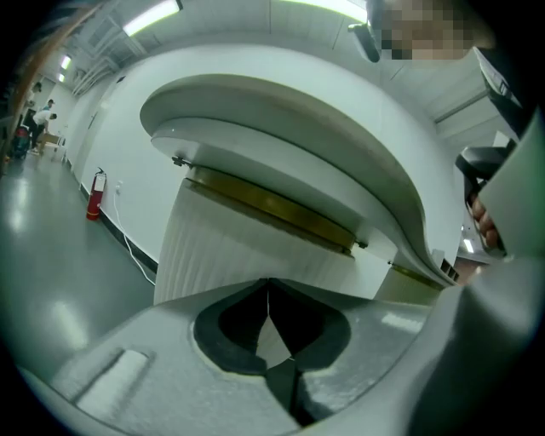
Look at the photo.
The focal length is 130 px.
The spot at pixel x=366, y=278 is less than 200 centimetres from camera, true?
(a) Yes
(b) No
a
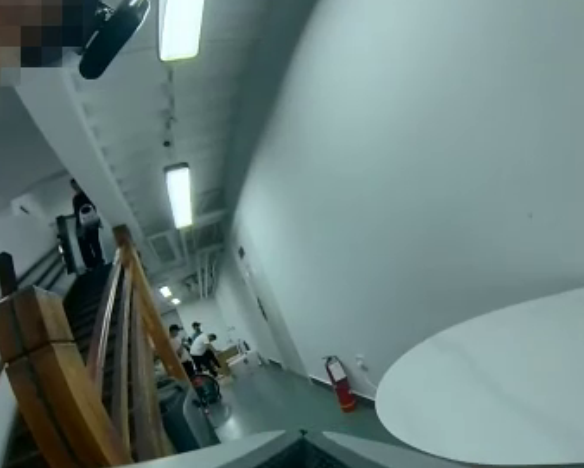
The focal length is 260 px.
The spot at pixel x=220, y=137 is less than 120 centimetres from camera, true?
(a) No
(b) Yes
a
